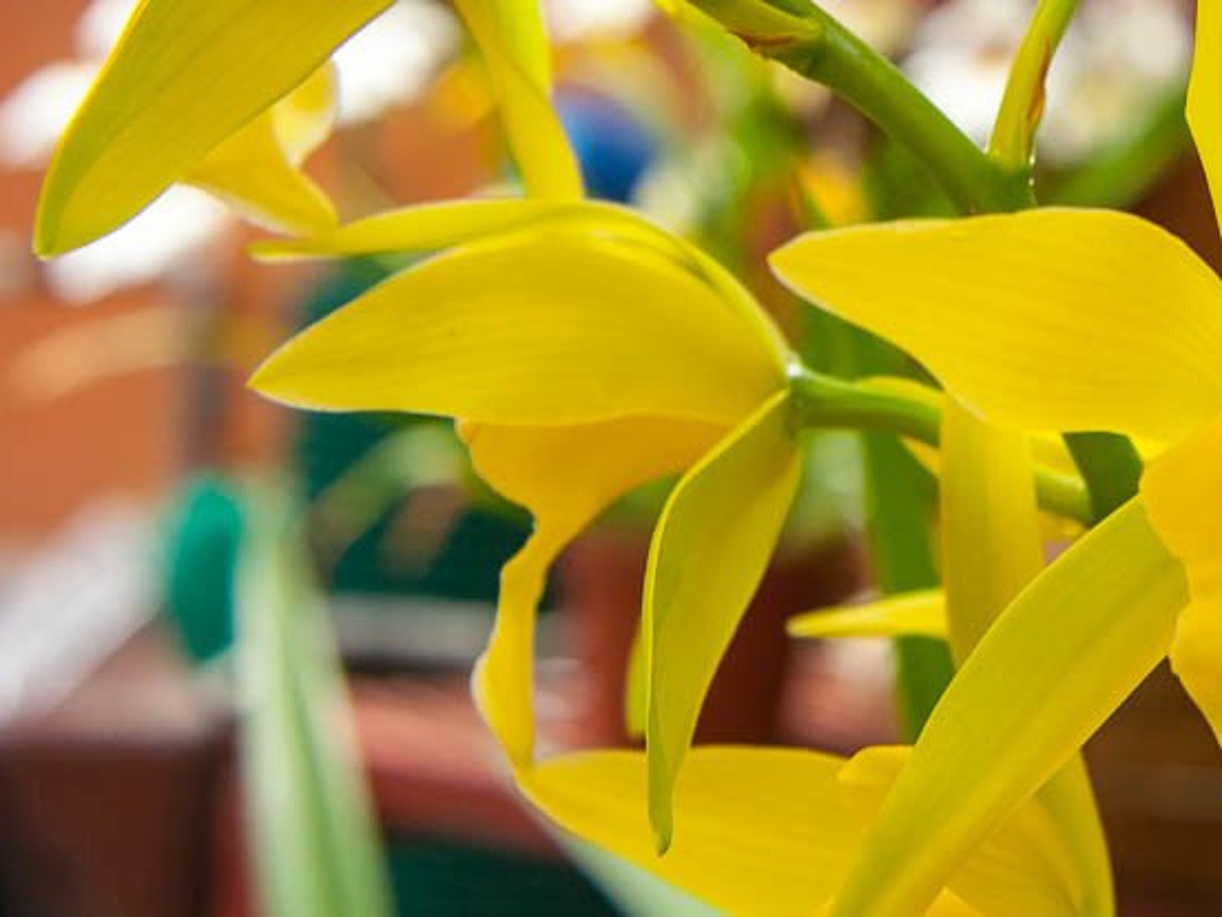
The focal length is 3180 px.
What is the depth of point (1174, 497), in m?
0.243
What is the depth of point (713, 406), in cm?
26.4
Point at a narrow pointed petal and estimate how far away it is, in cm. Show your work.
Pixel: (519, 218)
Edge pixels: (260, 244), (778, 331)
Size in pixels = sqrt((778 - 260)**2 + (331 - 244)**2) = 525 px
True size ~ 4.2 cm
Depth = focal length * true size / size in pixels = 3180 * 4.2 / 525 = 25.4 cm
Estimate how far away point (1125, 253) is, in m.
0.244
